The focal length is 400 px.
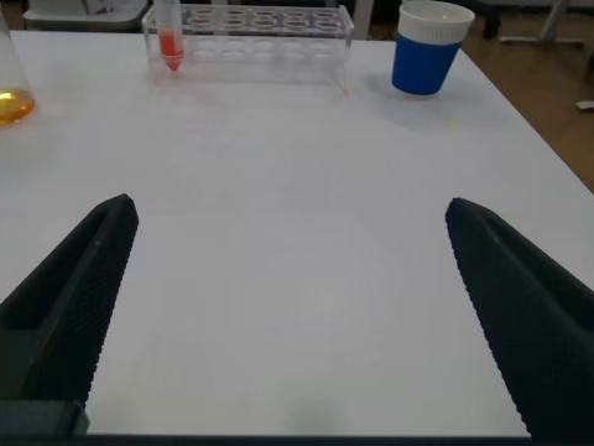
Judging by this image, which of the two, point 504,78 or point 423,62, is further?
point 504,78

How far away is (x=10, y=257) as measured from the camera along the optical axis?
277mm

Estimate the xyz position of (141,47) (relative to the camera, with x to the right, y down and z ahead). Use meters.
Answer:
(-0.226, -0.254, 0.565)

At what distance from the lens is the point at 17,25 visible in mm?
2588

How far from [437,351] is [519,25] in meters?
3.578

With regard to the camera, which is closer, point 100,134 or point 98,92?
point 100,134

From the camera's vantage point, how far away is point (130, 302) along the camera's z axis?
259 millimetres

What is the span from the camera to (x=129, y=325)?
247 millimetres

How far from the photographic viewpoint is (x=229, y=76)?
0.503m

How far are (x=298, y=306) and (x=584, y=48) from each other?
11.076 ft

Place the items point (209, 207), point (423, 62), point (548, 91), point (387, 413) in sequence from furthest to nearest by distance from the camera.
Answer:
point (548, 91)
point (423, 62)
point (209, 207)
point (387, 413)

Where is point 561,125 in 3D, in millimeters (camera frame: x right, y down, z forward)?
(1248, -460, 2012)

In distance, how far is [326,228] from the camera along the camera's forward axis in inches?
12.87

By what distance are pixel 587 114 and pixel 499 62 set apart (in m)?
0.647

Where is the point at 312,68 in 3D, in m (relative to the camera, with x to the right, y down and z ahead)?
(0.018, -0.192, 0.505)

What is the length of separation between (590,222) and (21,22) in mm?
3424

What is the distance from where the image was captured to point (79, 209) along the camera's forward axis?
31.9cm

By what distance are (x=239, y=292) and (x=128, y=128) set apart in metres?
0.245

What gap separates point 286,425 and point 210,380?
0.049 m

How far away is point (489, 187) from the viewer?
38.2cm

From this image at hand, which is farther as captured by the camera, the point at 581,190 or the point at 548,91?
the point at 548,91

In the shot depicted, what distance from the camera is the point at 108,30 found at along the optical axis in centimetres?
193.6

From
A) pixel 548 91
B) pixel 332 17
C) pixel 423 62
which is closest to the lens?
pixel 423 62
